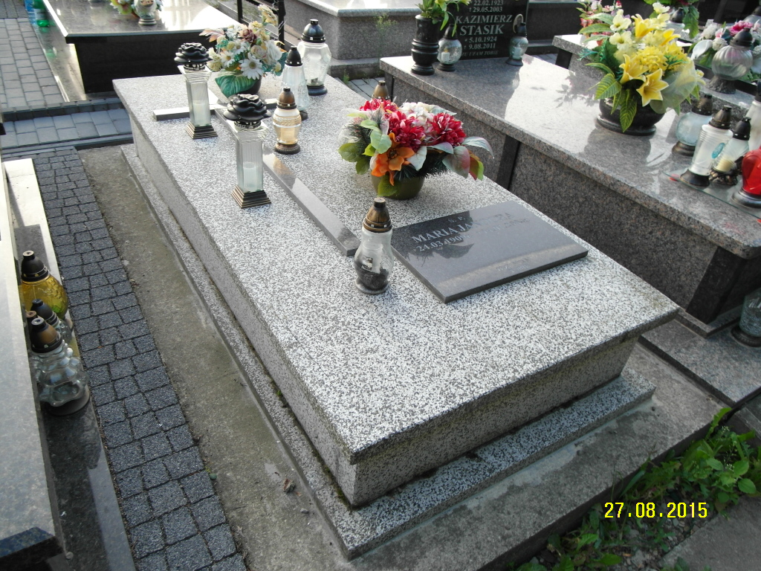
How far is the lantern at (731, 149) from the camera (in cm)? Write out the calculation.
Endpoints: (747, 117), (721, 184)
Real size ≈ 26.9 cm
Apparent size = √((747 − 721)² + (184 − 117)²) = 72 px
Focal length ≈ 530 px
Distance from the camera = focal length × real size ÷ apparent size = 530 × 26.9 ÷ 72 = 198.0 cm
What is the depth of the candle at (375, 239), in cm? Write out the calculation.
Endpoints: (375, 198), (374, 294)
Real size ≈ 24.2 cm
Apparent size = √((375 − 374)² + (294 − 198)²) = 96 px
Distance from the camera = focal length × real size ÷ apparent size = 530 × 24.2 ÷ 96 = 133.6 cm
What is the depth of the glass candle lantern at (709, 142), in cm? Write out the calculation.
Endpoints: (729, 106), (692, 185)
Real size ≈ 31.5 cm
Apparent size = √((729 − 692)² + (185 − 106)²) = 87 px
Distance from the camera = focal length × real size ÷ apparent size = 530 × 31.5 ÷ 87 = 191.9 cm
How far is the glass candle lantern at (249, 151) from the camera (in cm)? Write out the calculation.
Endpoints: (245, 94), (248, 207)
Real size ≈ 34.6 cm
Apparent size = √((248 − 245)² + (207 − 94)²) = 113 px
Distance from the camera = focal length × real size ÷ apparent size = 530 × 34.6 ÷ 113 = 162.3 cm
